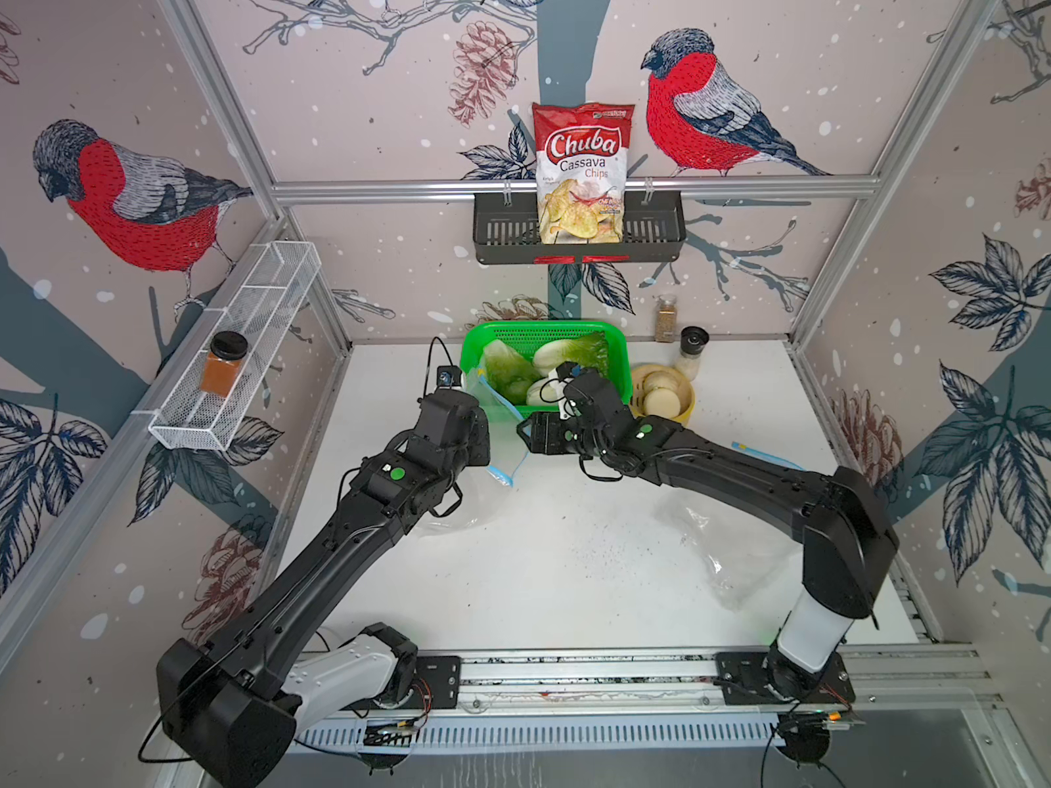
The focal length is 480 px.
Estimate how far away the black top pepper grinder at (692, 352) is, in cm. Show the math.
Physical size ~ 12.5 cm
Edges: (690, 379), (695, 325)
Size in the image = sqrt((695 - 690)**2 + (379 - 325)**2) = 54 px
Depth = focal length * physical size / size in the image = 480 * 12.5 / 54 = 111.1 cm
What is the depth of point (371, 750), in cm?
70.4
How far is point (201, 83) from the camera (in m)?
0.78
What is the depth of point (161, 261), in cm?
71.5
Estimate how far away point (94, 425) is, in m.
0.60
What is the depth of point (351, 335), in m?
1.27
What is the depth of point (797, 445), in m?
1.04
